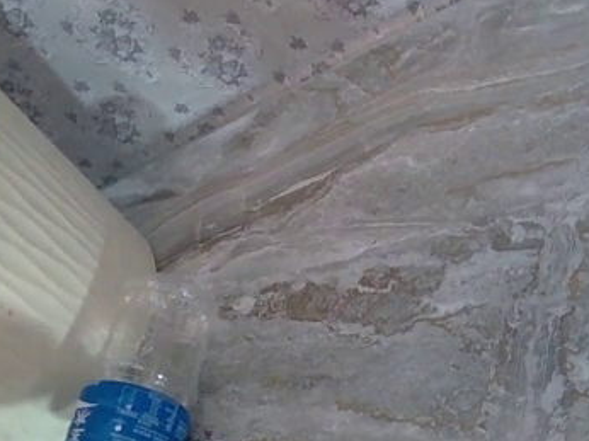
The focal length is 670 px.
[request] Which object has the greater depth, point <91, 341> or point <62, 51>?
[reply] point <62, 51>
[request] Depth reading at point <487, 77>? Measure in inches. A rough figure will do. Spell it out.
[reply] seventeen inches
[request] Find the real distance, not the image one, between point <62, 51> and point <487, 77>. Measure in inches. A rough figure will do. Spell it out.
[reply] thirteen inches
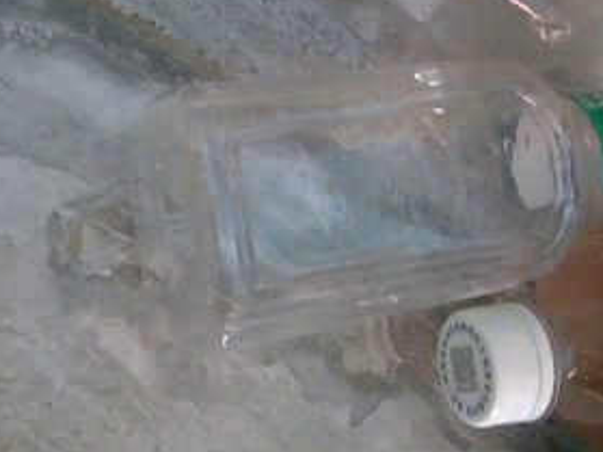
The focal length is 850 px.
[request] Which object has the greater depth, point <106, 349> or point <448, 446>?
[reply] point <448, 446>
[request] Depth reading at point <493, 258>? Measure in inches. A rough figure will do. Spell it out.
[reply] eight inches
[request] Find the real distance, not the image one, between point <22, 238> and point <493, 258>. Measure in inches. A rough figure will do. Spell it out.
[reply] five inches
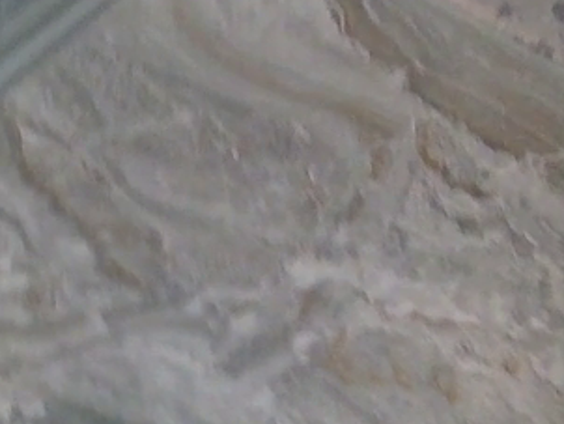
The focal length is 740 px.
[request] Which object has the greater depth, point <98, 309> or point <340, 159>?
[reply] point <340, 159>
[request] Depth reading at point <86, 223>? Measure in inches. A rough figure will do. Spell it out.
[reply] twelve inches
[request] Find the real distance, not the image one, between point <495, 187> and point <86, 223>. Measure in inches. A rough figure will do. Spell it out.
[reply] eight inches
